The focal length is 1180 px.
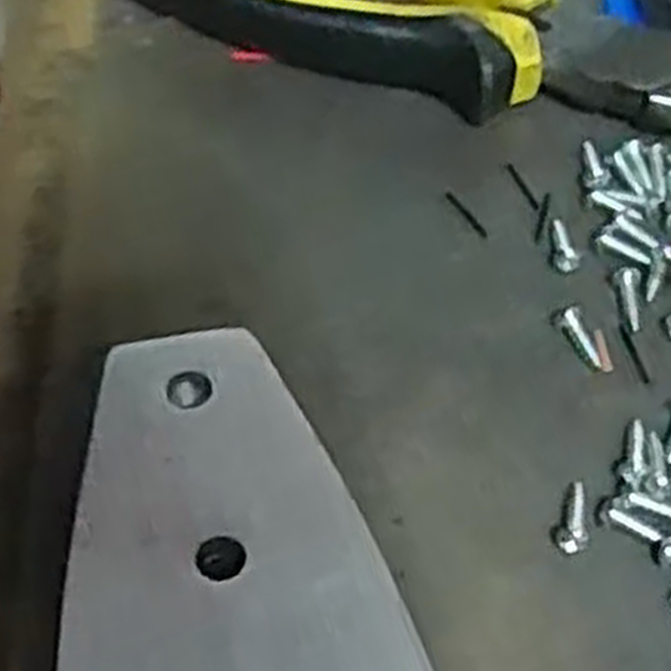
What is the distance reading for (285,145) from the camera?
274 millimetres

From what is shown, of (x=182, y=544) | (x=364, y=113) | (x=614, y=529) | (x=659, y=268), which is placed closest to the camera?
(x=182, y=544)

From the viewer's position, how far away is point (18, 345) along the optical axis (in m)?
0.244

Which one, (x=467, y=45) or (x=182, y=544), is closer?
(x=182, y=544)

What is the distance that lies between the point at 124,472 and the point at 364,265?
7.6 cm

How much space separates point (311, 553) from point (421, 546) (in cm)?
3.1

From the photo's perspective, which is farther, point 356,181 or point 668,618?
point 356,181

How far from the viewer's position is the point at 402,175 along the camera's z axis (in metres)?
0.269

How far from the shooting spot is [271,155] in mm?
273

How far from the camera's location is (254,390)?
0.217 metres

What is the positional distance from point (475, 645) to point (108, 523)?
0.223 ft

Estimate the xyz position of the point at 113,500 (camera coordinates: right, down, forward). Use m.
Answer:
(-0.037, 0.028, 0.204)

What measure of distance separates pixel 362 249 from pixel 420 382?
3.6cm

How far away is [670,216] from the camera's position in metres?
0.261

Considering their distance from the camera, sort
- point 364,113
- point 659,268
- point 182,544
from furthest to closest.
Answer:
point 364,113, point 659,268, point 182,544

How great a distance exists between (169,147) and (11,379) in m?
0.067

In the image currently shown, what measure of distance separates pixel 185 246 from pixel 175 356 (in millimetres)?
42

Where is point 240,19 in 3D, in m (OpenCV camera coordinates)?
(-0.022, -0.075, 0.280)

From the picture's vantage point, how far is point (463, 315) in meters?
0.251

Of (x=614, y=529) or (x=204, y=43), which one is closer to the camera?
(x=614, y=529)

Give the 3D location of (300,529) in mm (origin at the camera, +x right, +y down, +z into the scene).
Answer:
(-6, 33, 199)

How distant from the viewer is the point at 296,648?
0.188 metres

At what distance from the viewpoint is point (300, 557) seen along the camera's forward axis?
19.6 cm
